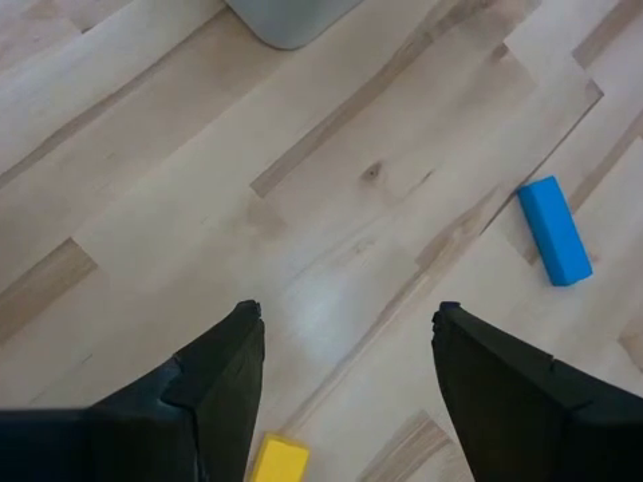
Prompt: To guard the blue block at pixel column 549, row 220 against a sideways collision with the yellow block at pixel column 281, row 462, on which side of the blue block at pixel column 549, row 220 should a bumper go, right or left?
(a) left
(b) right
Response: a

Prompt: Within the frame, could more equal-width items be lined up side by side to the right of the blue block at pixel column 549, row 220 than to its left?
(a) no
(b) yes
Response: a

